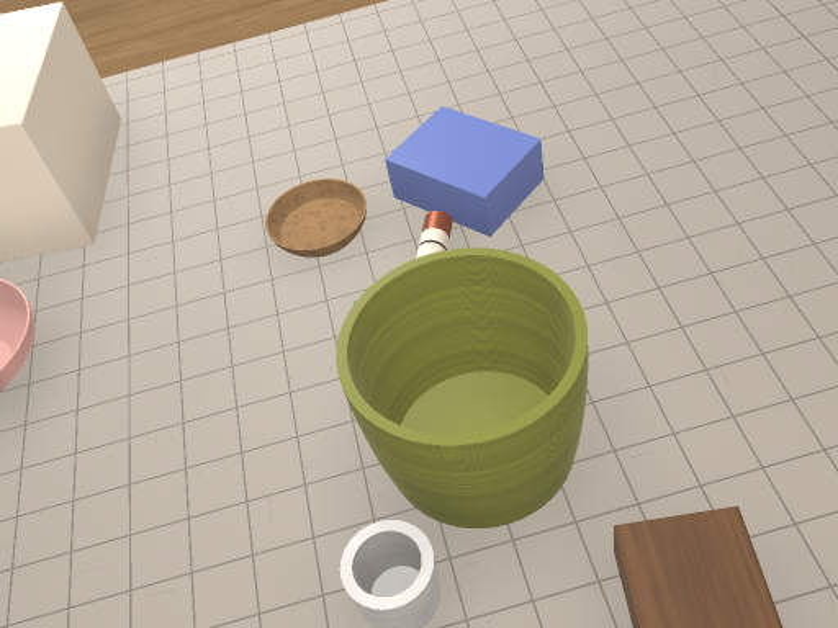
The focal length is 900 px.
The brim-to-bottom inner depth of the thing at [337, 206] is 0.9 cm.
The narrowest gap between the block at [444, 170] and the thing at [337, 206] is 1.6 cm.
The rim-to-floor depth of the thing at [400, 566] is 2.5 cm.
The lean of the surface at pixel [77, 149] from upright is 0°.
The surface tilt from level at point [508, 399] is 0°.
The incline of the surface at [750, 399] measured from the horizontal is 0°.
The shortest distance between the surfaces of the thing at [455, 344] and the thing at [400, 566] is 1.2 cm.
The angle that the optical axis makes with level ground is 48°.
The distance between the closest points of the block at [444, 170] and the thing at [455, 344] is 7.8 cm.
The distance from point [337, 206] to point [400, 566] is 20.9 cm.
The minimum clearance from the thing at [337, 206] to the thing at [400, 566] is 16.5 cm.
